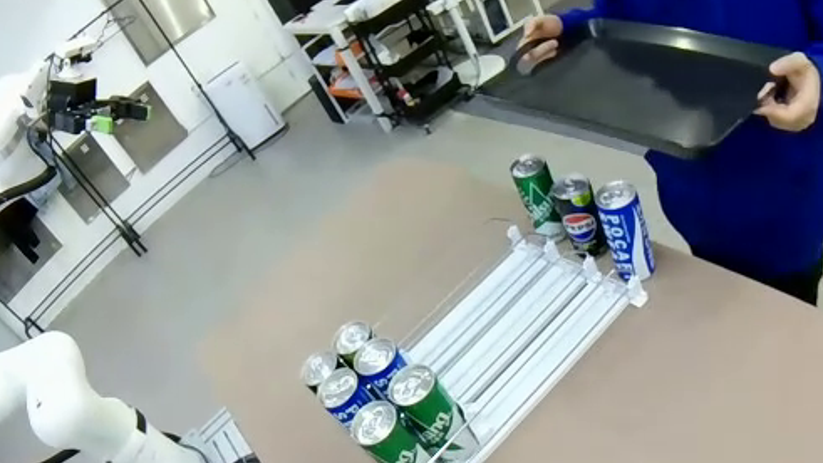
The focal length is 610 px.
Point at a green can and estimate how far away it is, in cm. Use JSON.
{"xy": [416, 391], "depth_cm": 60.8}
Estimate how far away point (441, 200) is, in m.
1.08
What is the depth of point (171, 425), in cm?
243.8
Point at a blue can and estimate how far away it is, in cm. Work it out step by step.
Pixel: (342, 395)
Edge pixels: (328, 411), (358, 381)
Apparent size = √((358 − 328)² + (411 − 381)²) = 42 px
True size ≈ 4.6 cm
Distance from the camera = focal length × true size ÷ apparent size = 610 × 4.6 ÷ 42 = 66.8 cm
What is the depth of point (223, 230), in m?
3.46
